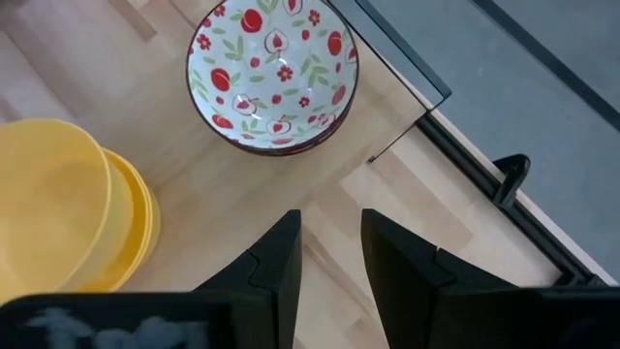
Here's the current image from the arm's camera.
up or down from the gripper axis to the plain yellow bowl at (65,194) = Down.
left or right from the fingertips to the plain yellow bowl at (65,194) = Left.
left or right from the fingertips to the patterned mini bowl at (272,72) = Left.
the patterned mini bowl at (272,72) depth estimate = 263 millimeters.
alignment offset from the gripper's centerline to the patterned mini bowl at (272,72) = 41 millimeters left / 42 millimeters up.
